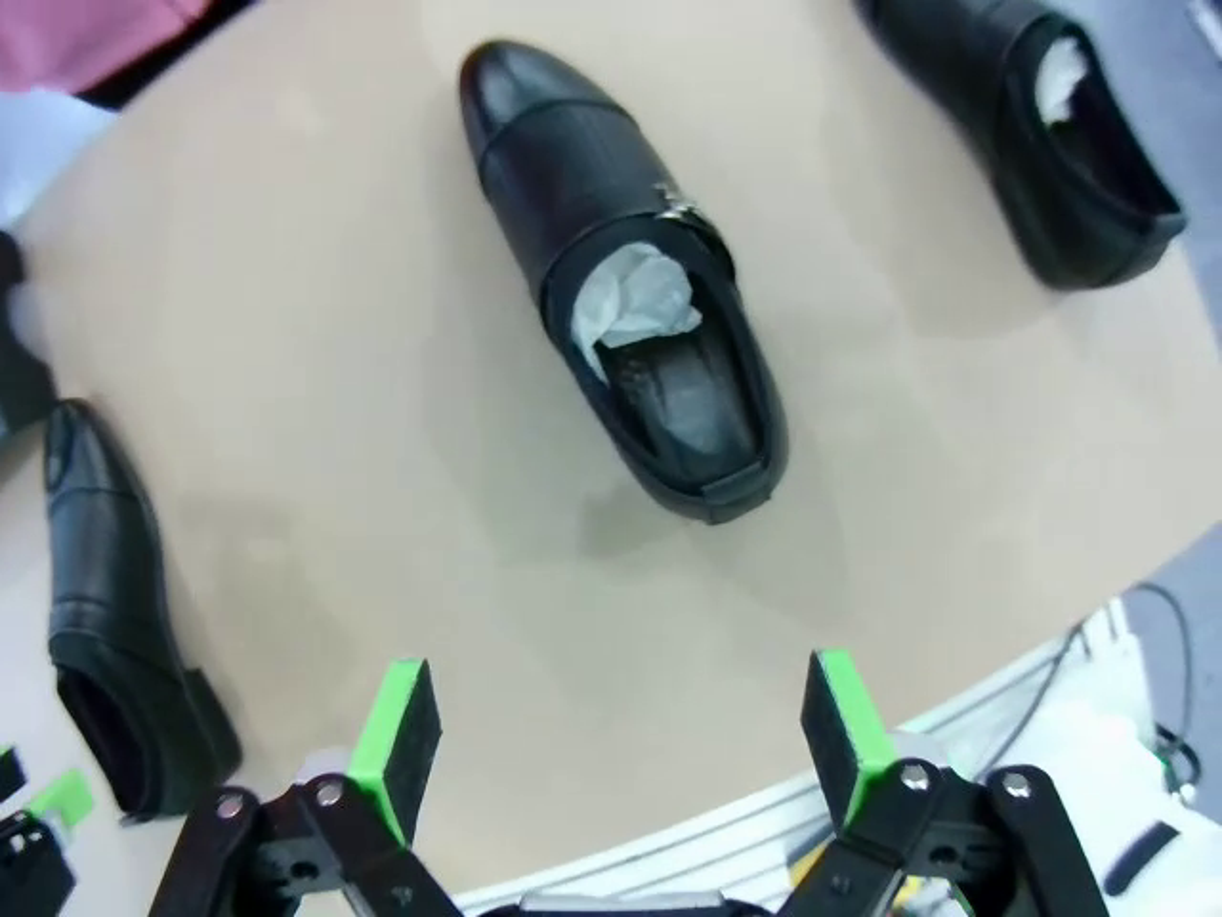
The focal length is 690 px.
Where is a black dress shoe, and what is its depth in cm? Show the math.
Location: (579, 190)
Opposite edges: (543, 319), (709, 224)
Size in pixels = sqrt((709 - 543)^2 + (319 - 224)^2) = 191 px
True size: about 7.7 cm
Distance from the camera = focal length * true size / size in pixels = 690 * 7.7 / 191 = 27.8 cm
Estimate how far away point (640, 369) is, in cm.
31.5
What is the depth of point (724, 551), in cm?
35.2
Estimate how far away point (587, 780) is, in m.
0.37
